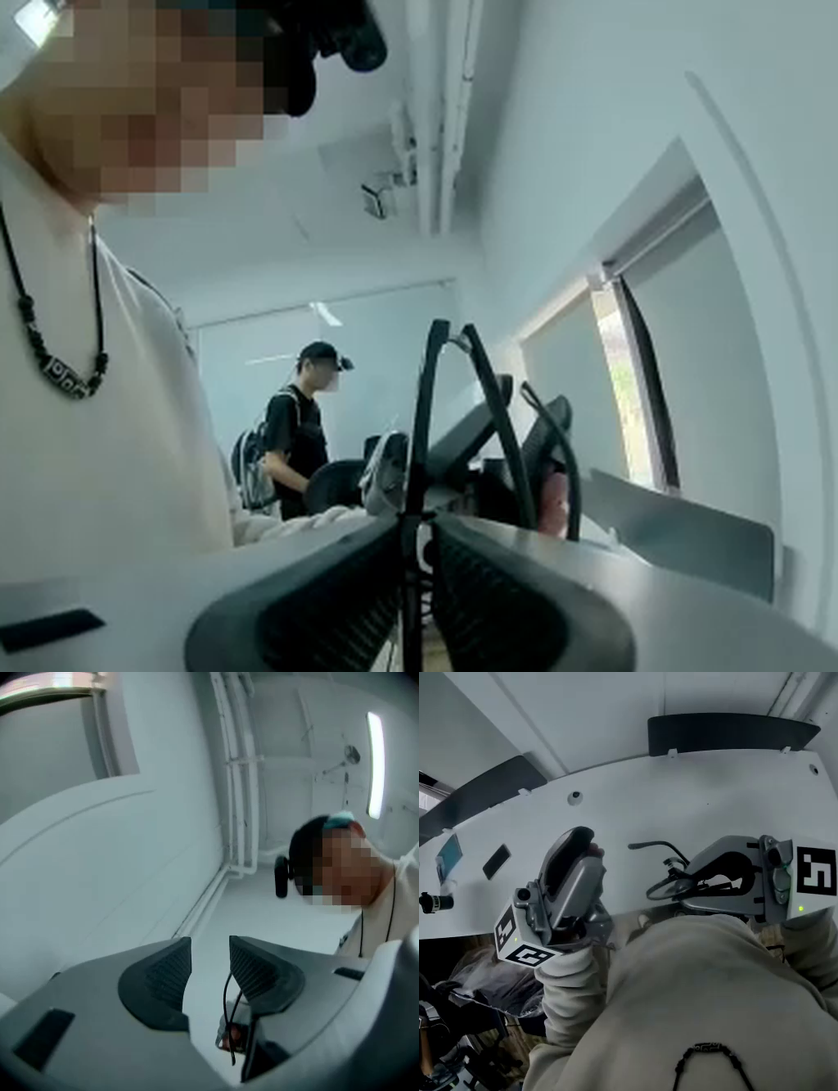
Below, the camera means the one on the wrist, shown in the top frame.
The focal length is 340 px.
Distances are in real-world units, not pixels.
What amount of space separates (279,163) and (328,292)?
1309 millimetres

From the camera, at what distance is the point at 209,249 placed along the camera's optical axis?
9.337ft

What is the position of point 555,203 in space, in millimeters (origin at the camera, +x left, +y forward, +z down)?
(-565, 1335, -553)

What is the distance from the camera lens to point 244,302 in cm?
275.3

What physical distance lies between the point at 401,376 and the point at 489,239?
123.9 centimetres

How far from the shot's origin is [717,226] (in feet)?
2.426

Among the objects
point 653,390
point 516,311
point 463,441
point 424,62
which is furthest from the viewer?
point 516,311

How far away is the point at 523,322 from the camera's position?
6.651 ft

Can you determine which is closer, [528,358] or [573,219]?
[573,219]

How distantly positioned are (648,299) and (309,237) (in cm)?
257.3

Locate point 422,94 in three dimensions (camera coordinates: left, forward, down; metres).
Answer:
(-0.021, 1.719, -1.350)

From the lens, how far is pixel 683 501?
0.618 metres

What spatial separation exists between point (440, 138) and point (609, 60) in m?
1.419

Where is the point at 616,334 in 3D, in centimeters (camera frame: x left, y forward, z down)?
(-80.9, 130.3, -1.2)

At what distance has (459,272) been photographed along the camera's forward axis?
2.737 m

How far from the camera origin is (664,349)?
1.045 metres

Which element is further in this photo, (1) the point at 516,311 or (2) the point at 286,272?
(2) the point at 286,272

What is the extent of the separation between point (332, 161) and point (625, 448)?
120.78 inches

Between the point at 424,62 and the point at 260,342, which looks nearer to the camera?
the point at 424,62

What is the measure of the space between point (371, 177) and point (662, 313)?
2548 mm

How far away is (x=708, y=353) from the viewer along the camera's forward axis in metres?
0.844

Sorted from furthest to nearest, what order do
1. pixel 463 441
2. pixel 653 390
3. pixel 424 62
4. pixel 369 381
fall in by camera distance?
pixel 369 381
pixel 424 62
pixel 653 390
pixel 463 441

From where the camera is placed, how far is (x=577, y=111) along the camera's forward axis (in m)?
1.023
